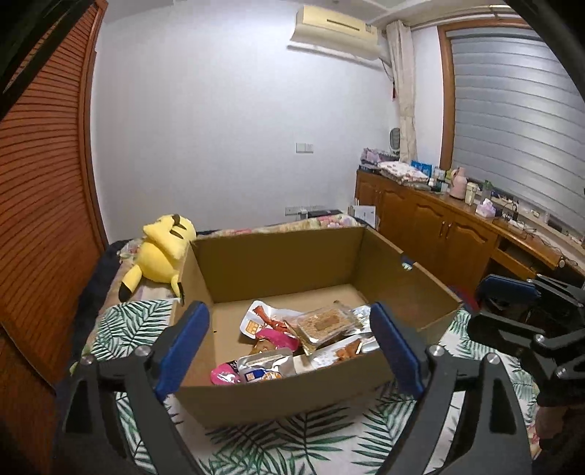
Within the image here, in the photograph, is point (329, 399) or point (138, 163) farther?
point (138, 163)

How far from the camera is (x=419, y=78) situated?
145.5 centimetres

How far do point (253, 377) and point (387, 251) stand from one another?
0.268 meters

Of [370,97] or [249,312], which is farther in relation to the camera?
[370,97]

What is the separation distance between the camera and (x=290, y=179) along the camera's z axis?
6.693 ft

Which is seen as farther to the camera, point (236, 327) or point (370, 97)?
point (370, 97)

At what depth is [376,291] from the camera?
0.367 m

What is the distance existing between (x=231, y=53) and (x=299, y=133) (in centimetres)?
98.7

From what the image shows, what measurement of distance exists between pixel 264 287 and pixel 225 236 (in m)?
0.116

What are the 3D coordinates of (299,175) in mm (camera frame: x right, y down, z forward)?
(81, -631, 2048)

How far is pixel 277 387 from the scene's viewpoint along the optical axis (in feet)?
0.473

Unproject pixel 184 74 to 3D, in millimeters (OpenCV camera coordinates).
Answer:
(-869, -1372, 1294)

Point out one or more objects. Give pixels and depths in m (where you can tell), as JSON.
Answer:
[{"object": "silver pouch", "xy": [265, 367], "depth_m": 0.221}, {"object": "pink packet", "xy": [276, 334], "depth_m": 0.283}, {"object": "wooden cabinet", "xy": [439, 234], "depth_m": 1.324}, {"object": "yellow plush toy", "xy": [165, 249], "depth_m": 0.761}, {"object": "brown cardboard box", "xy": [278, 259], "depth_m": 0.372}, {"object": "clear-wrapped brown bar", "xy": [324, 323]}]

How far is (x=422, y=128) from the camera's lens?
1651 millimetres

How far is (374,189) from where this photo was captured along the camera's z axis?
1969mm

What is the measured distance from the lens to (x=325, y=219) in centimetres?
142.8

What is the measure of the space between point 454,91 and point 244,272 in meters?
2.200

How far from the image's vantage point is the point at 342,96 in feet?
5.886
